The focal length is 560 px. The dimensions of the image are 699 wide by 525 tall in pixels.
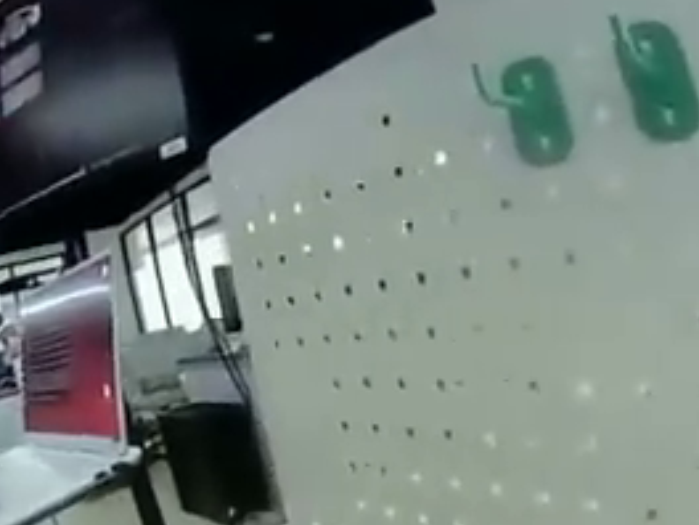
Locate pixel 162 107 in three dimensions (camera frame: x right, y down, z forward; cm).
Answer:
(-18.3, -16.5, 53.6)

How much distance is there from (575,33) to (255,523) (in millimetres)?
2567

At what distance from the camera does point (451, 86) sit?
235 millimetres

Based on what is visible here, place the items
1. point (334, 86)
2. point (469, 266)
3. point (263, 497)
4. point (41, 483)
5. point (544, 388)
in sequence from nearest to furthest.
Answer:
point (544, 388), point (469, 266), point (334, 86), point (41, 483), point (263, 497)

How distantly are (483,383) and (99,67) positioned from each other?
535 mm

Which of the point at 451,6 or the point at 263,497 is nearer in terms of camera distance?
the point at 451,6

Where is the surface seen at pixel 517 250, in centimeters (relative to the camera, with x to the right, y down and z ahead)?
(6.8, -0.7, 22.3)

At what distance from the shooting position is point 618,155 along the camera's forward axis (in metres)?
0.186

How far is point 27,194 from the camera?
23.14 inches

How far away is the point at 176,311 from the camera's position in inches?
208.64

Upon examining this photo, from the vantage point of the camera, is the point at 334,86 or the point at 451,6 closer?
the point at 451,6

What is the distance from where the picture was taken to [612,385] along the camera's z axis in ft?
0.646

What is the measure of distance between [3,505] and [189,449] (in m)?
2.143

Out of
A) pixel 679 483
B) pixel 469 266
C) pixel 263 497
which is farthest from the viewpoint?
pixel 263 497

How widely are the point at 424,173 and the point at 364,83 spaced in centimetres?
5.8

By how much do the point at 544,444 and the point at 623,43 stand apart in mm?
166

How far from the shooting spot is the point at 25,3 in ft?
1.933

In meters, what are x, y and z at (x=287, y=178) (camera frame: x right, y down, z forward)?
(-0.035, -0.049, 0.324)

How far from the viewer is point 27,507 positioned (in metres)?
0.479

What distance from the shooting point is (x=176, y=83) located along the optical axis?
53.1 centimetres

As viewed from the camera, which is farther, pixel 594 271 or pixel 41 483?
pixel 41 483

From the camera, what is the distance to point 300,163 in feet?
1.028

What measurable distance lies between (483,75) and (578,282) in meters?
0.092
